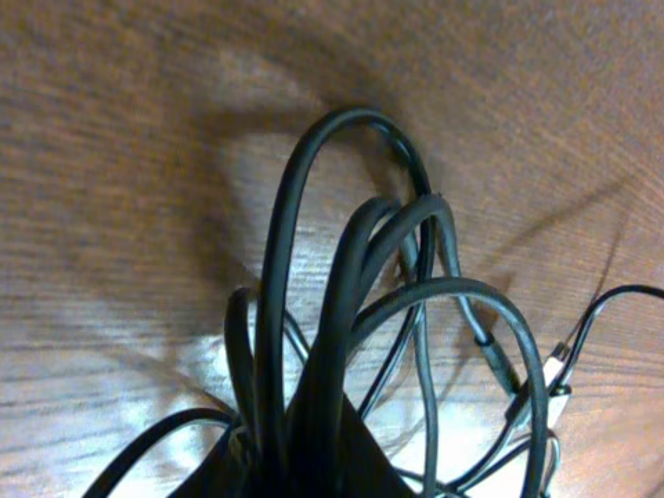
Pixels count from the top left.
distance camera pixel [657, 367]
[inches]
12.5 inches.
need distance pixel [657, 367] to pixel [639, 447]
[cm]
18.9 centimeters.
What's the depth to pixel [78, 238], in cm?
7.3 centimeters.
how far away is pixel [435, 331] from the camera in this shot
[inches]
5.7 inches.
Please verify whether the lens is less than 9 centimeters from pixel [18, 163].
Yes.
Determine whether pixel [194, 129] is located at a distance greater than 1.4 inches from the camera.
Yes.
